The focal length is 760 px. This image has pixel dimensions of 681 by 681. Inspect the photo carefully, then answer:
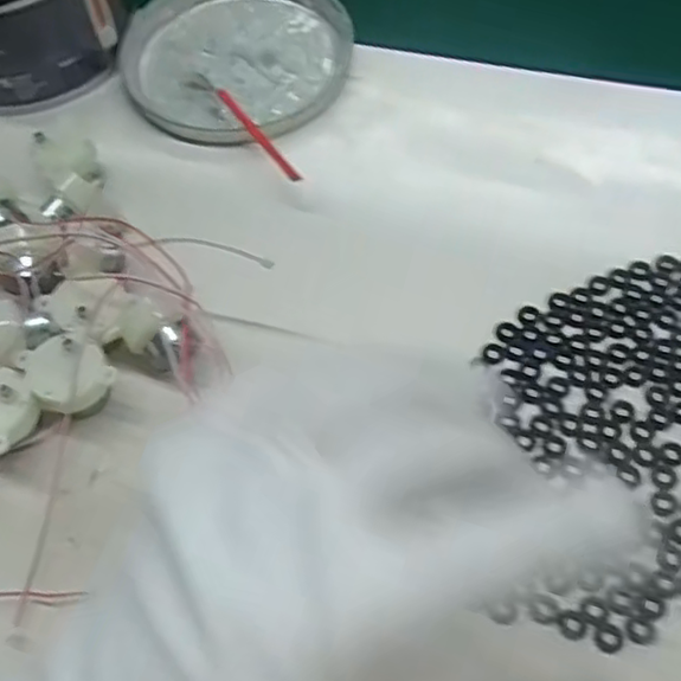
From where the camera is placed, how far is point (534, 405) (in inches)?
12.62

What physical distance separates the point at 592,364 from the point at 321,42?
9.78 inches

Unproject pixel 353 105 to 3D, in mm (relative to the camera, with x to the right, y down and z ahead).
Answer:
(7, -127, 415)

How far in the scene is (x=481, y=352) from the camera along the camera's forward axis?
1.096 feet

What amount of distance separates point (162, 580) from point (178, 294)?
17.3 cm

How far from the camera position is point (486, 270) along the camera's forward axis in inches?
14.12

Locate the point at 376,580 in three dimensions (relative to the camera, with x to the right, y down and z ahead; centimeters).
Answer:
(0.7, 4.8, 15.1)

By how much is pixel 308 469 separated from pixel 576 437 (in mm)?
178

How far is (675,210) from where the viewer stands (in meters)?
0.370

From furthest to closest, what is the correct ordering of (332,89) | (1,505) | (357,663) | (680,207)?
1. (332,89)
2. (680,207)
3. (1,505)
4. (357,663)

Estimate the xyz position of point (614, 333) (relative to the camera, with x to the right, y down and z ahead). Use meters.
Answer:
(0.120, -0.003, 0.338)

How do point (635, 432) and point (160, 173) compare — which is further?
point (160, 173)

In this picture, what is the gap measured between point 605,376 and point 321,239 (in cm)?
14.3

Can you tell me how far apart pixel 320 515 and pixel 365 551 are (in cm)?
1.2

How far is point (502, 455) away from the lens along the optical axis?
0.172 meters

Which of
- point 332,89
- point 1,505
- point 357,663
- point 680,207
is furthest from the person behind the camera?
point 332,89

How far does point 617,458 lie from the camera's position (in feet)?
1.006

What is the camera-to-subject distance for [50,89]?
0.423 meters

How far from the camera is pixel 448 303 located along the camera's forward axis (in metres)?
0.349

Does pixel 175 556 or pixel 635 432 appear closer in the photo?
pixel 175 556

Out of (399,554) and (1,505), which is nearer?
(399,554)

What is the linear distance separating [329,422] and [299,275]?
0.181 meters

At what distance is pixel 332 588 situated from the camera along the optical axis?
14.7 cm
